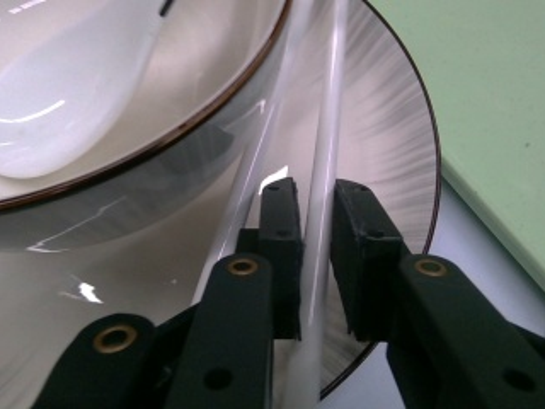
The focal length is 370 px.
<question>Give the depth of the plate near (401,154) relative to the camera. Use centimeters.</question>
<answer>12.3 centimeters</answer>
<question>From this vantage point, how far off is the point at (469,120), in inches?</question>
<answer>6.1 inches</answer>
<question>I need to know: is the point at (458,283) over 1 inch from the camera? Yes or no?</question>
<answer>Yes</answer>
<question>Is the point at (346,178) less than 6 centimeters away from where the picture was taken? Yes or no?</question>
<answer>No</answer>
